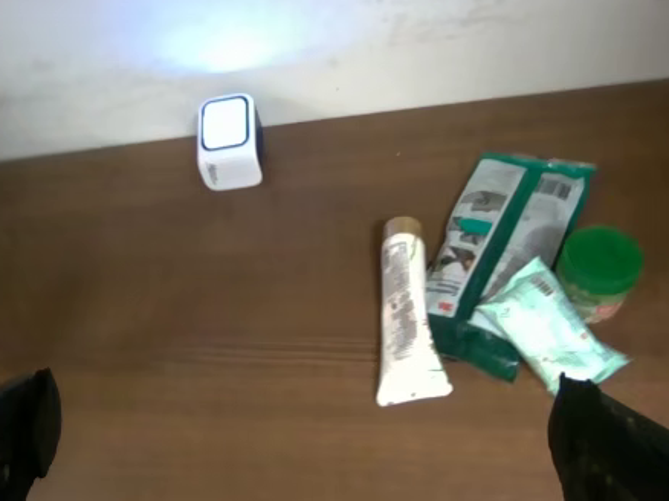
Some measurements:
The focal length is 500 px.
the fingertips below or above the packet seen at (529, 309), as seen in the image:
Below.
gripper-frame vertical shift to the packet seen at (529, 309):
200 mm down.
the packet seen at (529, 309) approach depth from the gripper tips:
328 mm.
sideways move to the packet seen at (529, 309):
226 mm right.
